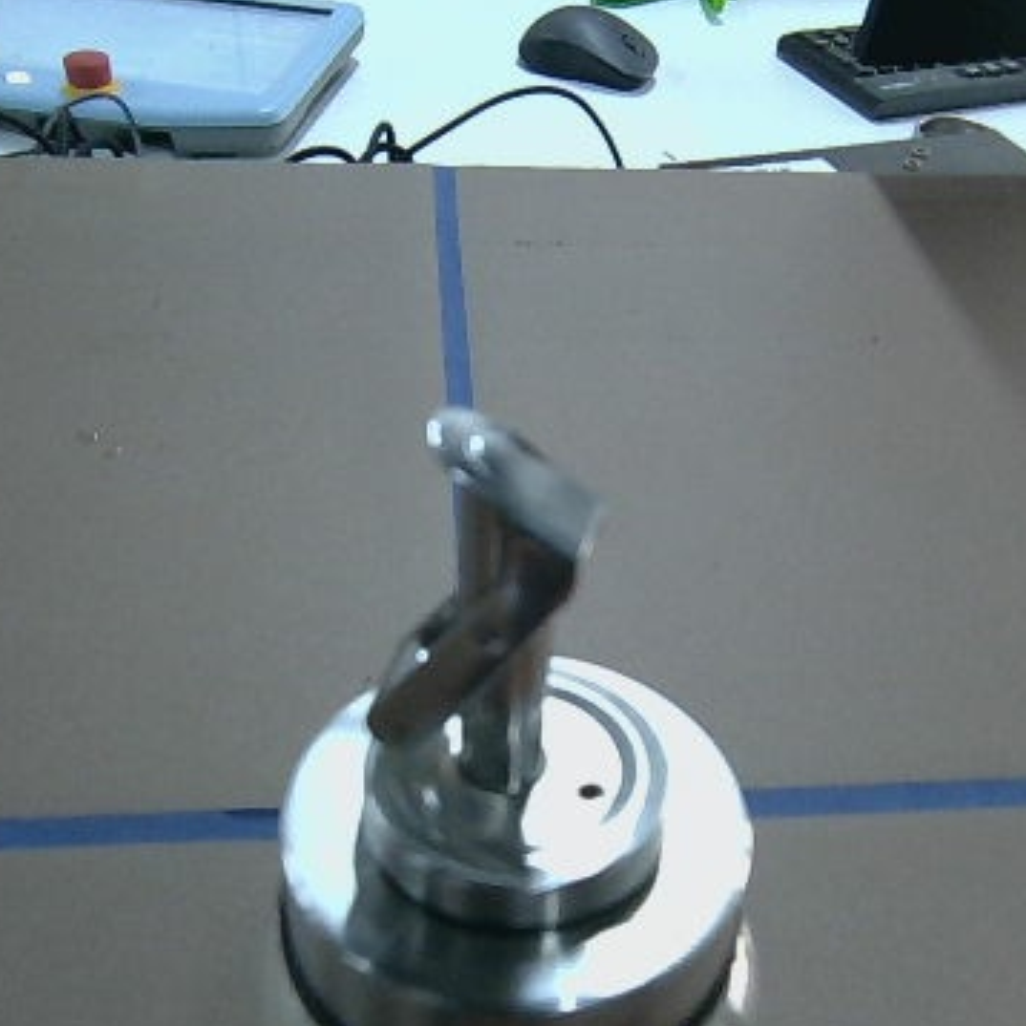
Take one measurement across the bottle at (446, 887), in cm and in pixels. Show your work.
Real span ~ 4.8 cm
Endpoints: (285, 887), (743, 887)
Apparent span = 743 - 285 = 458 px
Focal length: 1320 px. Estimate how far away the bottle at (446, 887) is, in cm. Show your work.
Depth = focal length * real span / apparent span = 1320 * 4.8 / 458 = 13.8 cm
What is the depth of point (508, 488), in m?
0.121
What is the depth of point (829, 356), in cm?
53.7
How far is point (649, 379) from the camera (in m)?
0.516
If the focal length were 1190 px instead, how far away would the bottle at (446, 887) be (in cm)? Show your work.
Depth = focal length * real span / apparent span = 1190 * 4.8 / 458 = 12.5 cm
